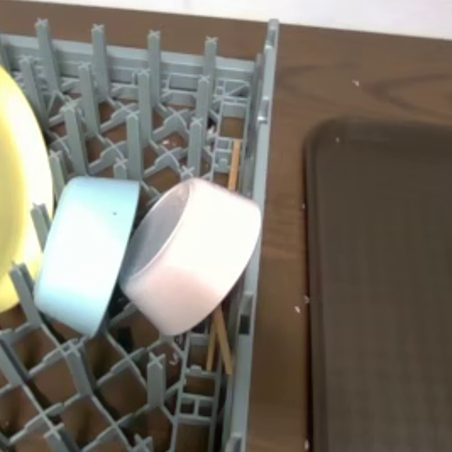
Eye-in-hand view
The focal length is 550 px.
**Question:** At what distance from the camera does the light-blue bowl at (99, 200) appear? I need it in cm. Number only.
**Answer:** 35.5

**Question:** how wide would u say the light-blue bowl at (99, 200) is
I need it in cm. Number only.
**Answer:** 5.0

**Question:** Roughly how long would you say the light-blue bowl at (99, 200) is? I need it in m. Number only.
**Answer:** 0.099

